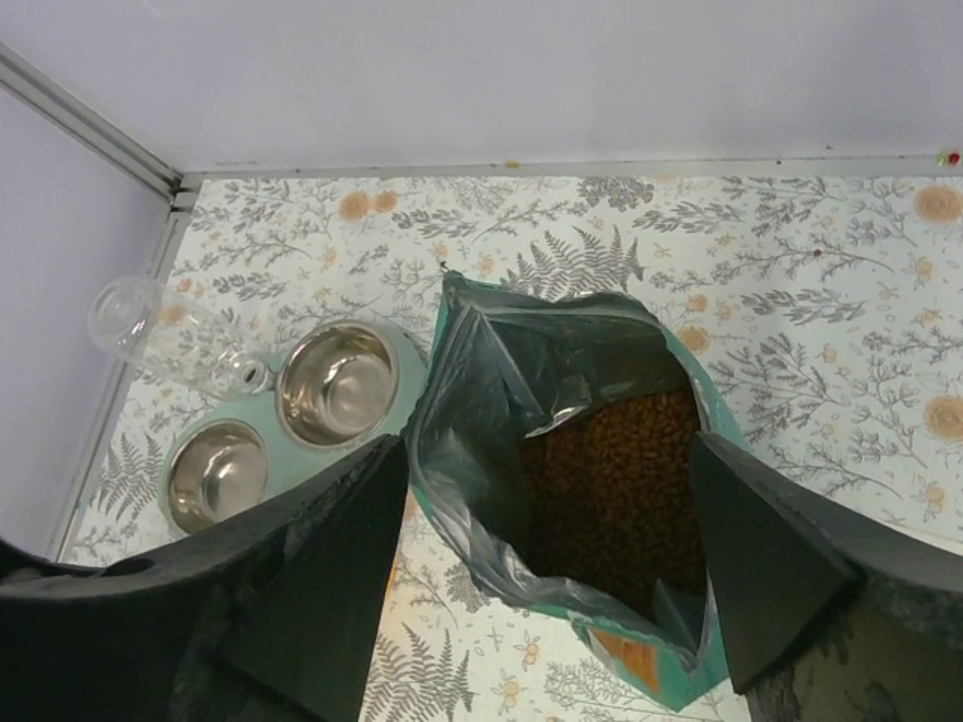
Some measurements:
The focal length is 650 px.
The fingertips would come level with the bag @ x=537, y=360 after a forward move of 12 centimetres.
